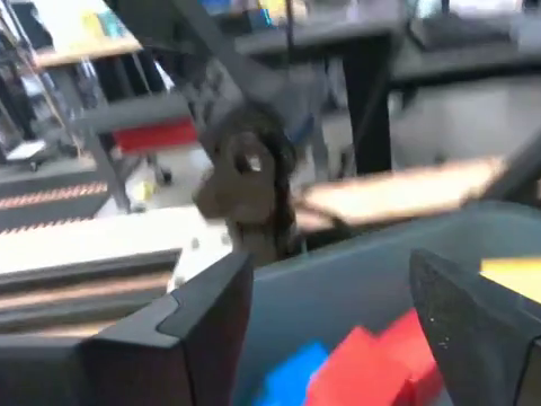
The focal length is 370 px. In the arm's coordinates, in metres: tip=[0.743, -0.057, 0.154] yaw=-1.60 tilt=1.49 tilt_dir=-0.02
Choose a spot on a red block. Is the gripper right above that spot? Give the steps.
Red block: pixel (370, 361)
Where the gripper would land: below the image
Error right in the image ≈ 0.010 m
Error up in the image ≈ 0.033 m
Image right, in the arm's axes = (cos(yaw), sin(yaw)) = (cos(-1.60), sin(-1.60)) = (-0.029, -1.000)
Image up, in the arm's axes = (-sin(yaw), cos(yaw)) = (1.000, -0.029)
Move = error right × image right + error up × image up = 0.010 × (-0.029, -1.000) + 0.033 × (1.000, -0.029) = (0.033, -0.011) m
New position = tip + move = (0.743, -0.057) + (0.033, -0.011) = (0.776, -0.068) m
Length of the move = √(0.033² + (-0.011)²) = 0.035 m
Lined up (within 0.02 m)? 0.035 ≥ 0.02, so no
